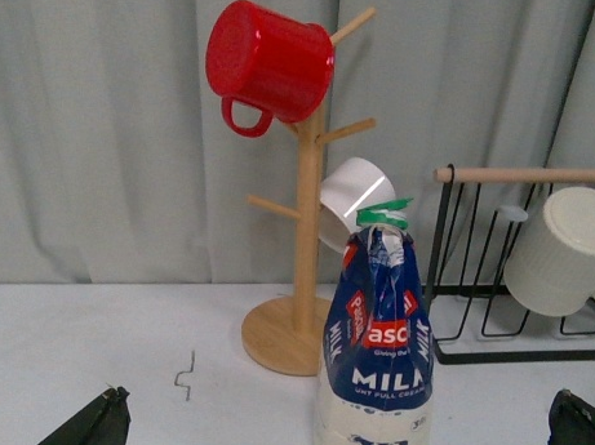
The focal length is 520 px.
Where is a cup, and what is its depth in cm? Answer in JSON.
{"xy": [270, 63], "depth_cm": 34.6}
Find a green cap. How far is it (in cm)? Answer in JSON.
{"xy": [390, 213], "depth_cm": 29.6}
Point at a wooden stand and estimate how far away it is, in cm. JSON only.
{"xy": [284, 328], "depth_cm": 53.1}
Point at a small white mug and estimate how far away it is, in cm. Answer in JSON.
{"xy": [358, 186], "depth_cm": 47.4}
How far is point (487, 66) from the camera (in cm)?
48.6
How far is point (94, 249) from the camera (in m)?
0.58
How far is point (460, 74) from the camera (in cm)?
48.8
